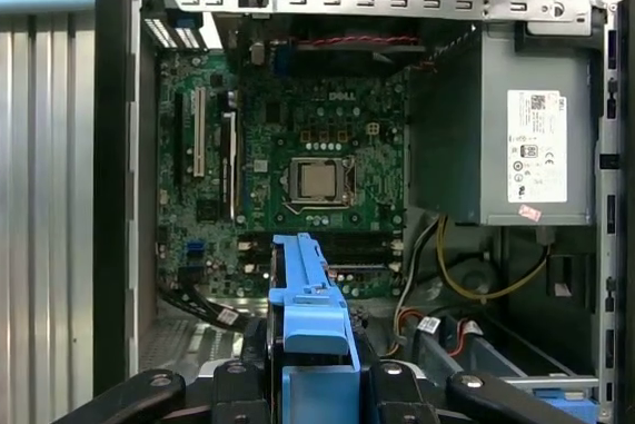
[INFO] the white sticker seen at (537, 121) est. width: 42 millimeters.
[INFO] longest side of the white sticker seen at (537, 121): 77 millimeters.
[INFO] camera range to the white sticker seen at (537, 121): 304 millimeters.
